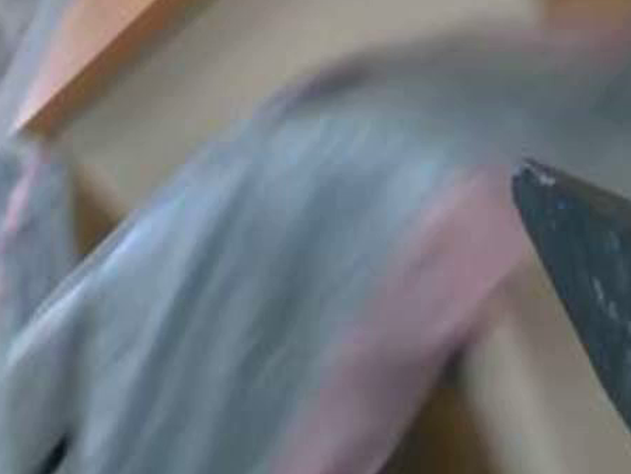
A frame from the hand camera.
- greater camera distance (point (478, 3), point (199, 86)): point (199, 86)
- greater camera distance (point (132, 97), point (393, 3)): point (132, 97)
- point (236, 87) depth (from camera) (cm): 50.5
- lens-to-point (195, 21) distance (cm): 46.6
